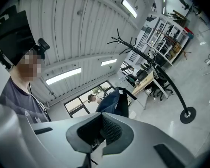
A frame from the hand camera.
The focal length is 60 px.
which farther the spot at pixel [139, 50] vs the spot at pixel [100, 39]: the spot at pixel [100, 39]
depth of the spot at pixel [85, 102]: 3.3 m
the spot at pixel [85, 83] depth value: 3.6 m
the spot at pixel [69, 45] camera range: 1.4 m
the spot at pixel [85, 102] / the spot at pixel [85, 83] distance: 1.3 m
